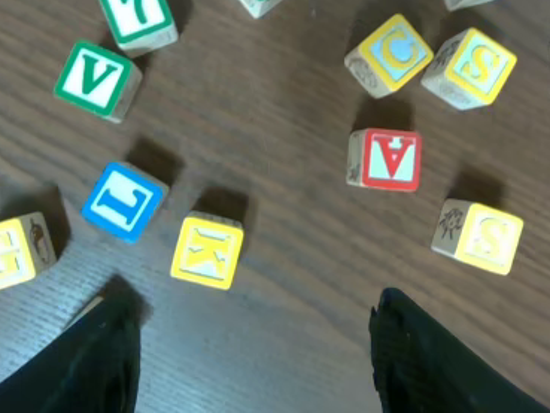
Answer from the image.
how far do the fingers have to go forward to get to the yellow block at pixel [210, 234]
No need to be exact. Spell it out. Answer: twelve centimetres
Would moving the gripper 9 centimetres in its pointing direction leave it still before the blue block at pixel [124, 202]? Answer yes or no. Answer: yes
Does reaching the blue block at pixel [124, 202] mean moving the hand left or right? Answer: left
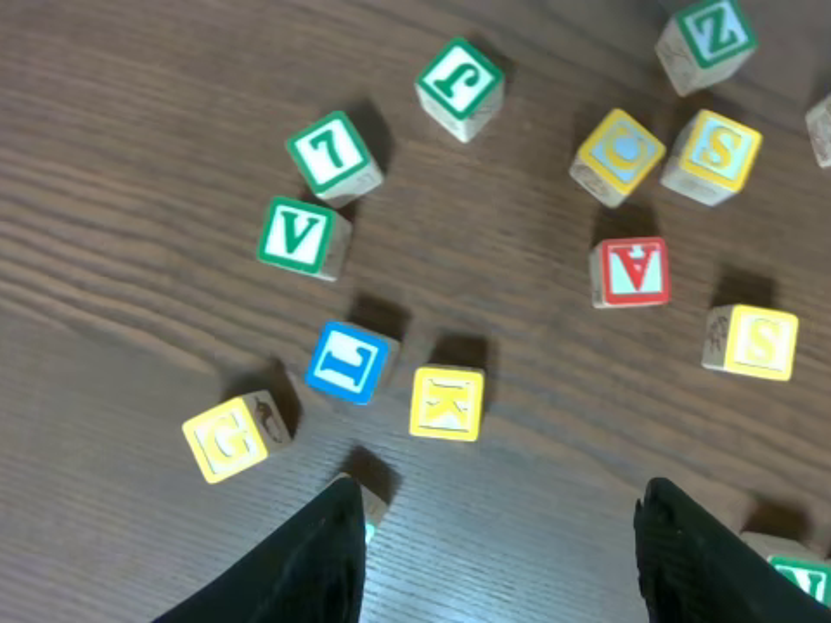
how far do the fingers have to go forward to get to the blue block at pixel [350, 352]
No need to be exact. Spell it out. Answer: fourteen centimetres
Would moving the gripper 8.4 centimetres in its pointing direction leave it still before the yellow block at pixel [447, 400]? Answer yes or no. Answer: yes
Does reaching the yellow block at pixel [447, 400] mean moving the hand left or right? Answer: left
